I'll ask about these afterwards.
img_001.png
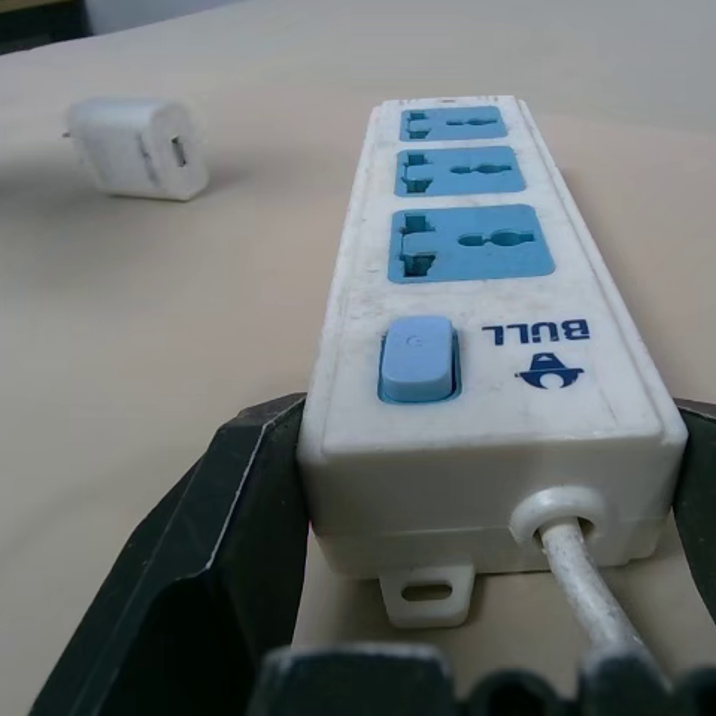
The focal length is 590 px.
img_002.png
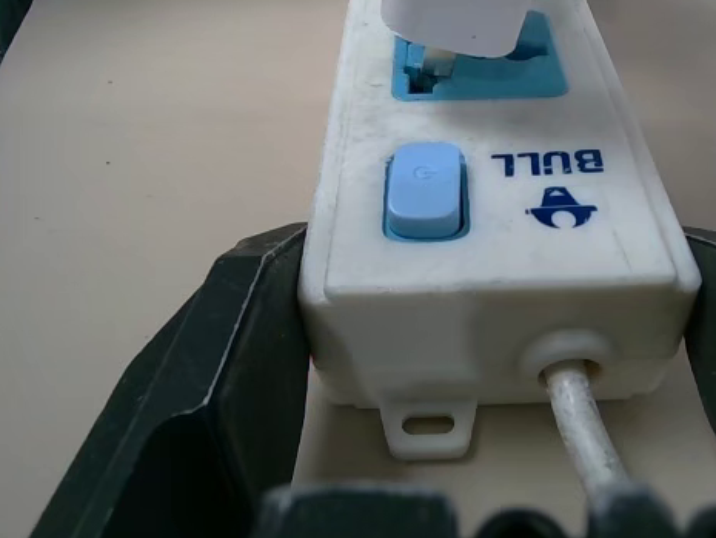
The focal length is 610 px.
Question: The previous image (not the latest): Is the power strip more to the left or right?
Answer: right

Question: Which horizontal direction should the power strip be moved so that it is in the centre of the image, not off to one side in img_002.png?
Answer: left

